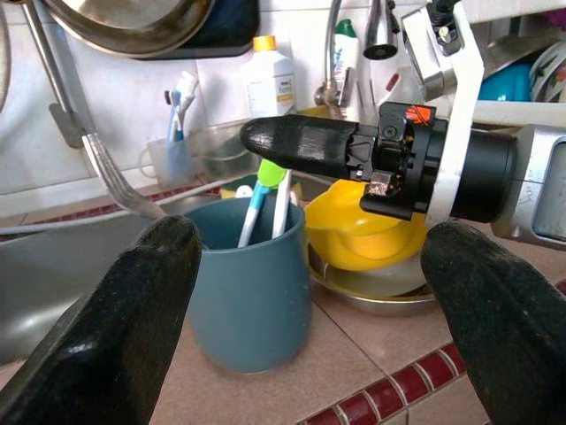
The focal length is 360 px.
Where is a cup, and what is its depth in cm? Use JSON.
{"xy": [250, 305], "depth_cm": 20.7}
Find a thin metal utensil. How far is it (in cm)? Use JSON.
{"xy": [104, 166], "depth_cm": 20.9}
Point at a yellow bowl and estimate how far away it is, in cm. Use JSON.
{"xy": [355, 239], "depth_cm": 24.1}
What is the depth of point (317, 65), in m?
0.751
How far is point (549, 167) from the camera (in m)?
0.156
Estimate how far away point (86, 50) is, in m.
0.564
